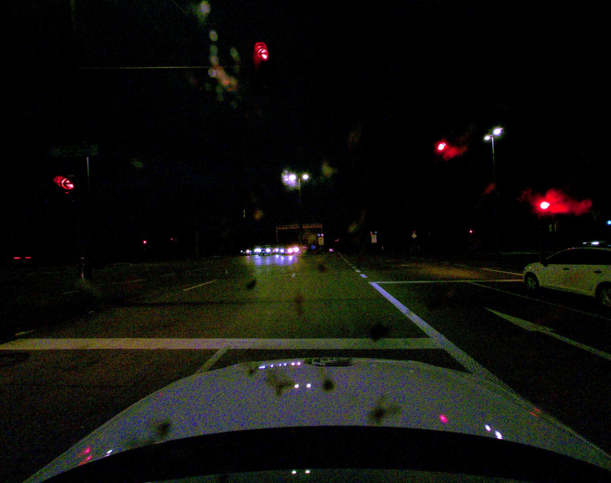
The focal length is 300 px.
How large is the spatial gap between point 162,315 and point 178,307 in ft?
2.87

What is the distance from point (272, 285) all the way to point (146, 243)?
143 feet

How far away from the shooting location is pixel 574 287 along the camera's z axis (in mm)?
7171

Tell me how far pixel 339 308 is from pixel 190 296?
16.4 feet

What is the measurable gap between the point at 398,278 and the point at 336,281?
9.37 ft

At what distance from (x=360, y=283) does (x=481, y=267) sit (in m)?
10.4

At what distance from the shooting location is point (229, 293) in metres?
9.90

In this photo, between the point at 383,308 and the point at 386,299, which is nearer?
the point at 383,308

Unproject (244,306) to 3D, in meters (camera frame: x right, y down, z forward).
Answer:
(-1.53, 1.65, 7.76)

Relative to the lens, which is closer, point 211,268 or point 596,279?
point 596,279

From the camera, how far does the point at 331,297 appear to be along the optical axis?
858 centimetres

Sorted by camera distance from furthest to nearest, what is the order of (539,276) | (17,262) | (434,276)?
(17,262) > (434,276) > (539,276)

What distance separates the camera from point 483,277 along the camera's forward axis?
12620 mm

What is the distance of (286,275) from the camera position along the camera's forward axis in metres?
15.7

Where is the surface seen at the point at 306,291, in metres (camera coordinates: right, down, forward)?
(0.04, 1.65, 10.07)

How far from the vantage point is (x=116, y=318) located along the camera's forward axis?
266 inches

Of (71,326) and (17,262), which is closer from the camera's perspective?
(71,326)

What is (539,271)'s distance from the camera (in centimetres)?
839

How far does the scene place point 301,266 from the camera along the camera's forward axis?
2270 centimetres

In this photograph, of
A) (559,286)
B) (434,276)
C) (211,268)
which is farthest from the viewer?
(211,268)

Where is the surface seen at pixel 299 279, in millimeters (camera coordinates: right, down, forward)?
(-237, 1729, 13666)

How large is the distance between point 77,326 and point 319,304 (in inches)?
201

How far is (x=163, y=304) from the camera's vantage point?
832cm
